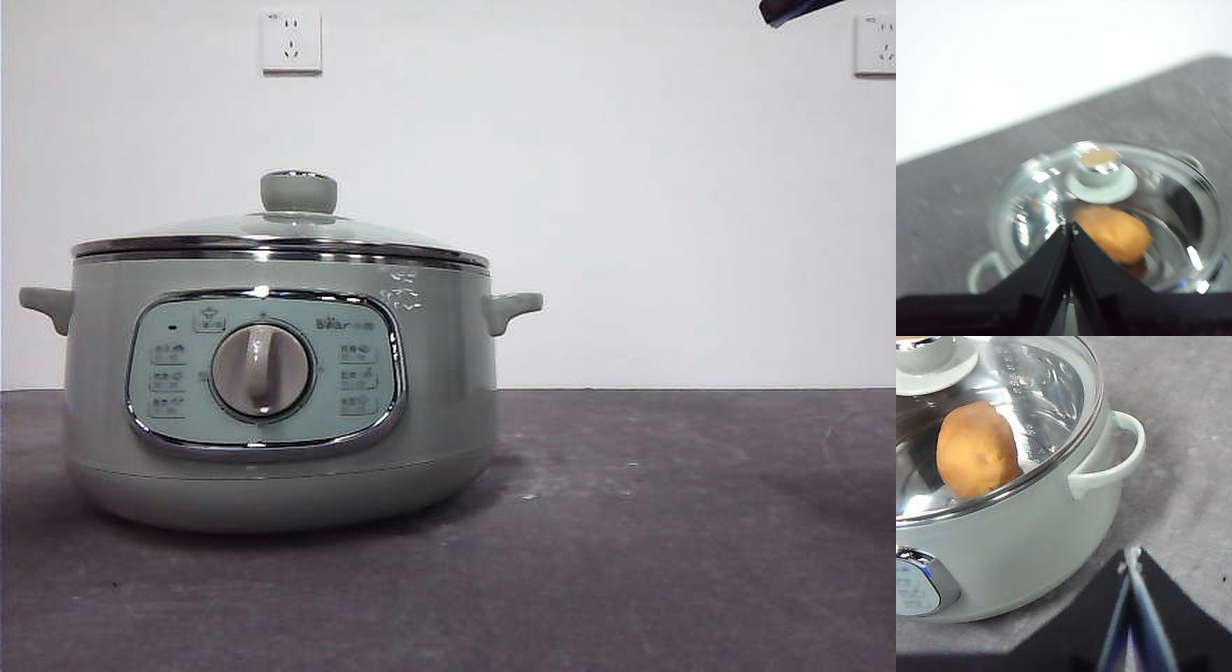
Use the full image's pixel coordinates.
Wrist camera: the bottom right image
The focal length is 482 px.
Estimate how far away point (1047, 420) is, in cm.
44.7
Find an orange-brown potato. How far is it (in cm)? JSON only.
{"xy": [977, 449], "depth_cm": 36.9}
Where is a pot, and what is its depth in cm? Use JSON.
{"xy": [995, 534], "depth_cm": 30.3}
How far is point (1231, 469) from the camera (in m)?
0.471
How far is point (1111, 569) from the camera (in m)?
0.113
